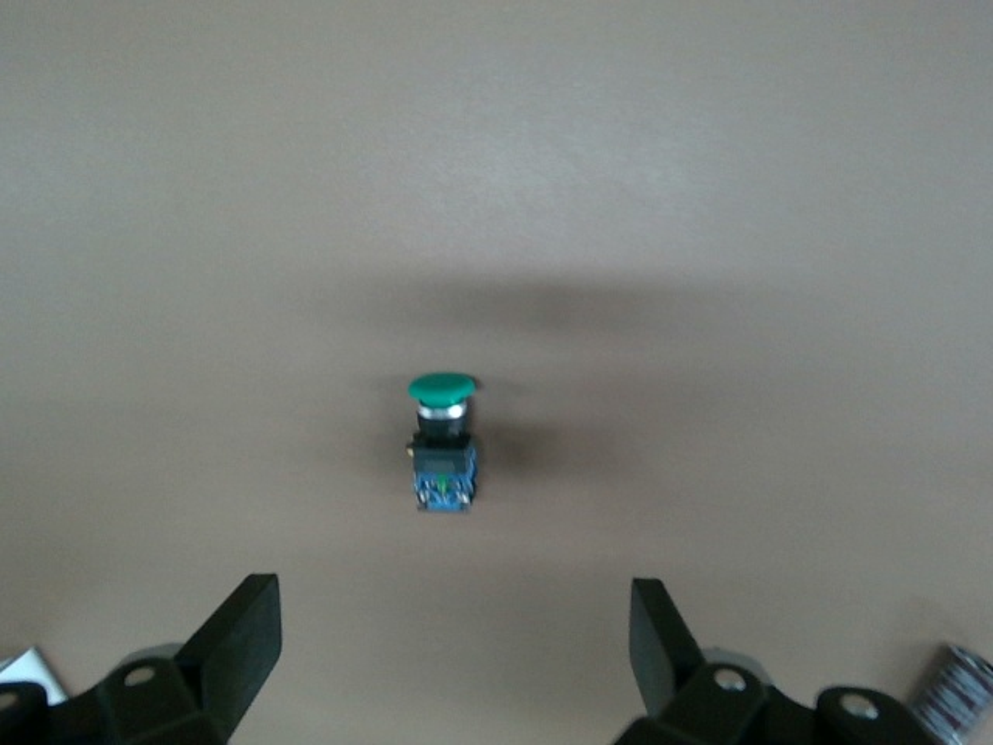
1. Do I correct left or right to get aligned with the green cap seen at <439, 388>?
left
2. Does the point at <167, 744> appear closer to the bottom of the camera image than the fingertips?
yes
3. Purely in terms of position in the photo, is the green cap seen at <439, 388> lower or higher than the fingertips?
higher
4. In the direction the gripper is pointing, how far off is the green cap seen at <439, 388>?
roughly 184 mm
